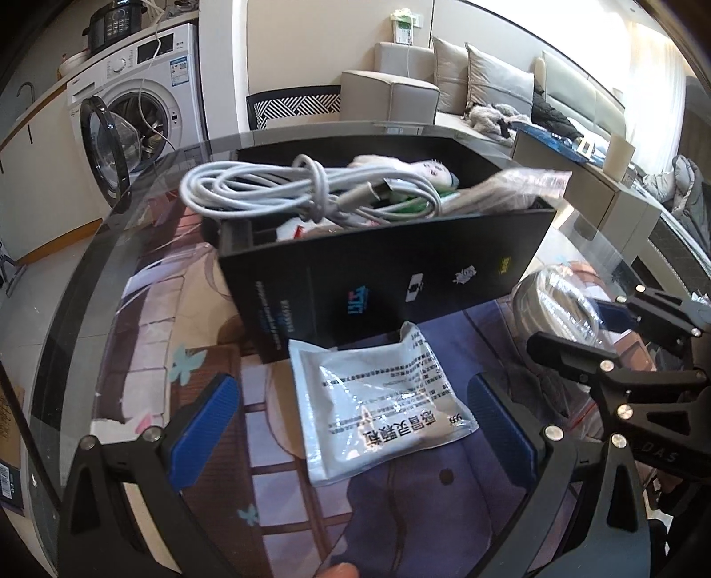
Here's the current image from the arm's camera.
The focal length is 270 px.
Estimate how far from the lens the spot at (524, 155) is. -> Depth: 68 centimetres.
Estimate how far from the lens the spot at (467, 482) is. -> Depth: 10 centimetres.
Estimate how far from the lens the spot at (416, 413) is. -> Depth: 11 centimetres.
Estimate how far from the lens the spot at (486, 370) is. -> Depth: 14 centimetres.
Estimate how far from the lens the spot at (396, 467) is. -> Depth: 10 centimetres.
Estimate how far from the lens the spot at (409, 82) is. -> Depth: 68 centimetres.
